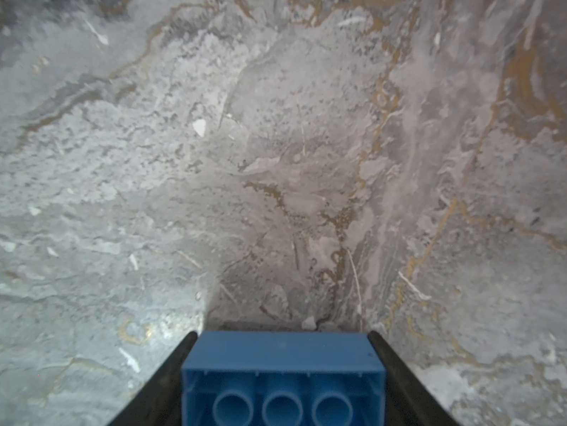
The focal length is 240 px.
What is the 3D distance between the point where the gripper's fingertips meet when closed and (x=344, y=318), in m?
0.03

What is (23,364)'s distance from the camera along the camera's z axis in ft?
0.36

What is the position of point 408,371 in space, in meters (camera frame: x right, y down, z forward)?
(0.038, 0.044, 0.071)

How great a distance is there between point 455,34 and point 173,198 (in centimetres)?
12.5

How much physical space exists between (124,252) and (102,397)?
66 millimetres

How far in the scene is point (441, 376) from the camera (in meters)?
0.10

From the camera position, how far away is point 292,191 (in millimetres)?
97

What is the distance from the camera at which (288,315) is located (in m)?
0.10

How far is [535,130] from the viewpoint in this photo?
0.09 metres

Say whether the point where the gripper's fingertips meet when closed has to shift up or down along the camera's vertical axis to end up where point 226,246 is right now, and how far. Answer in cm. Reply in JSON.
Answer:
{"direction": "up", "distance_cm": 3.6}

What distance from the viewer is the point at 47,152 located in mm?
99

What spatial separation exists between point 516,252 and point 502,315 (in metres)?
0.03

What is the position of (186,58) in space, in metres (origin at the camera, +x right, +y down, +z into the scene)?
(-0.038, -0.056, 0.092)

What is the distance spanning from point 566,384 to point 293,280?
125 mm

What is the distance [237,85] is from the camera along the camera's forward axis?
9.3 centimetres

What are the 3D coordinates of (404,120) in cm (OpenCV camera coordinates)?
(4.7, -3.4, 9.2)

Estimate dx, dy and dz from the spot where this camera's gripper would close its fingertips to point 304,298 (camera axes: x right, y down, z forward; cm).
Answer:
(0.8, -1.5, 0.7)

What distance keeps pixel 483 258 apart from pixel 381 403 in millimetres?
68

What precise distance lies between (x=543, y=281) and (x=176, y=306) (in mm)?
155

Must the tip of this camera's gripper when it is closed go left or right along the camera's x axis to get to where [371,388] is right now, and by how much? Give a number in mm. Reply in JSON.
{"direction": "right", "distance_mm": 27}

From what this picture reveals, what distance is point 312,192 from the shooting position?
97mm

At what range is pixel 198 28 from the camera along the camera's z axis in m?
0.09
